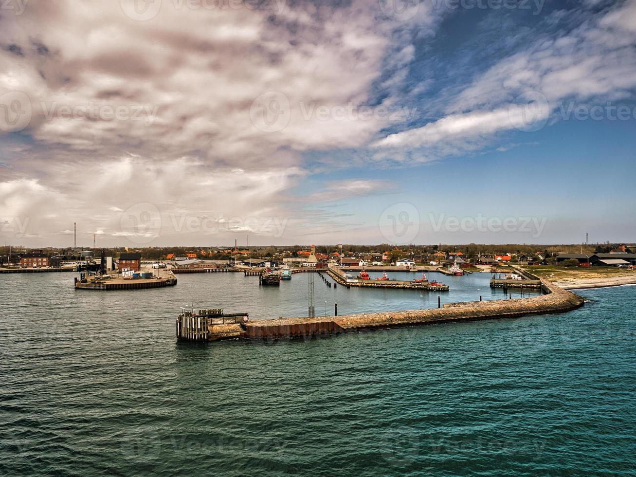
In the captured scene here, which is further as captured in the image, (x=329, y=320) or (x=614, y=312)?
(x=614, y=312)

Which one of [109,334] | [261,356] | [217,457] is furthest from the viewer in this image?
[109,334]

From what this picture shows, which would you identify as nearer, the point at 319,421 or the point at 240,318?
the point at 319,421

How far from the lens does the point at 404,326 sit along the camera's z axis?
4779 centimetres

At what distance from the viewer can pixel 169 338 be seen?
131 feet

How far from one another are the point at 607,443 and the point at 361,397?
12719 millimetres

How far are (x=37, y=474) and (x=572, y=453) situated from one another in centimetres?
2451

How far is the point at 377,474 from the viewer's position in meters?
16.3

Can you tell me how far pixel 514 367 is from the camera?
31.1m

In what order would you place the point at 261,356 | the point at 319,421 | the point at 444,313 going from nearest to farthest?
the point at 319,421, the point at 261,356, the point at 444,313

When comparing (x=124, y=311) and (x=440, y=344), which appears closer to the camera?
(x=440, y=344)

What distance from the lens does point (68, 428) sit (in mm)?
19613

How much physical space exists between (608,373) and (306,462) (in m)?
26.2

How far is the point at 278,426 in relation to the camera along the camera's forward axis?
66.1ft

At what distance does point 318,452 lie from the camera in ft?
58.3

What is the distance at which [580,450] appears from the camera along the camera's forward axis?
1856 cm

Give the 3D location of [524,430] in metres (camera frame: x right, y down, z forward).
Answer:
(11.03, 10.28, 20.37)

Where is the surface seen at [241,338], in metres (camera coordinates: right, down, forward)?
(-8.25, 10.82, 39.71)

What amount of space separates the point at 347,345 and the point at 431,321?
16902 mm

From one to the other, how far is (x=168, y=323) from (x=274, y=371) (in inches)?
958

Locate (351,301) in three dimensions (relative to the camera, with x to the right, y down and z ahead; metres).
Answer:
(6.39, 12.43, 73.47)

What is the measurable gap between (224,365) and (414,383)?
15.2 m

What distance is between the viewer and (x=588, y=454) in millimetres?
18253
